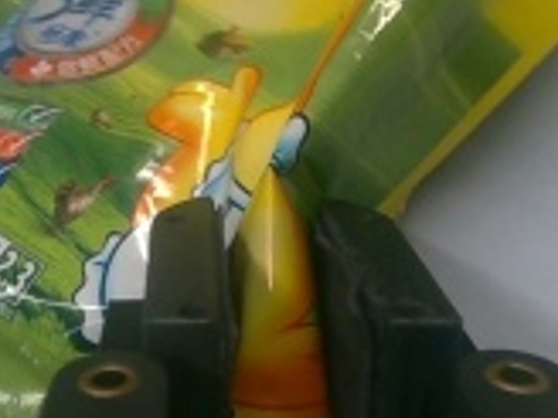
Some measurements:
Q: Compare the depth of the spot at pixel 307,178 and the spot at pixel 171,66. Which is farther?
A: The more distant is the spot at pixel 171,66.
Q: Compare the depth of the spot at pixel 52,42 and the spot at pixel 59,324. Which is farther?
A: The more distant is the spot at pixel 52,42.
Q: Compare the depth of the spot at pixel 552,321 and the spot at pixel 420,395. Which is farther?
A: The more distant is the spot at pixel 552,321.
